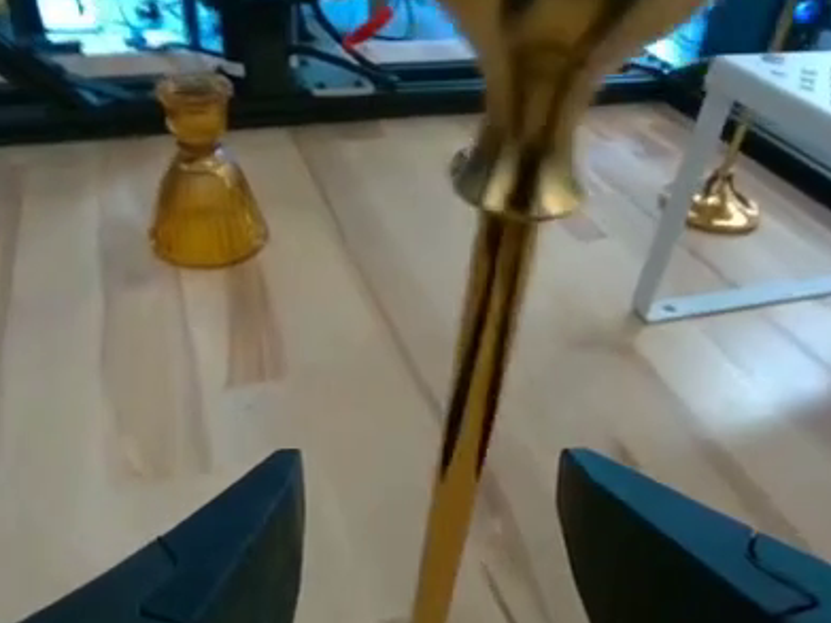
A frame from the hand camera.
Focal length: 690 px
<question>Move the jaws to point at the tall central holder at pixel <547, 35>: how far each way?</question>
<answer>0.2 centimeters to the right, 6.1 centimeters up</answer>
